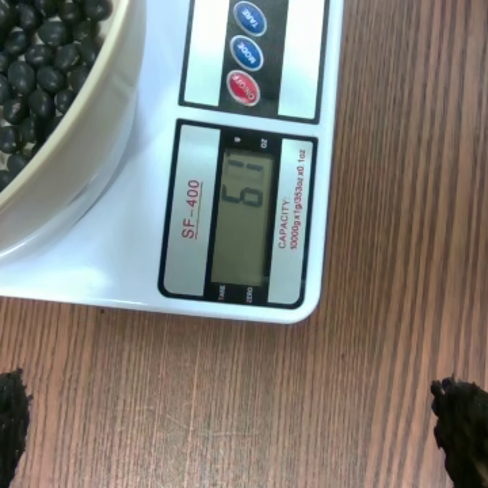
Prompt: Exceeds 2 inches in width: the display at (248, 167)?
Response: no

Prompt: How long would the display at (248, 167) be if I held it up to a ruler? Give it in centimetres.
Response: 5.0 centimetres

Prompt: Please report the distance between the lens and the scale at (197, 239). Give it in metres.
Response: 0.165 metres

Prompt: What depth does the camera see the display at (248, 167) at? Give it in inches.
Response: 6.6 inches

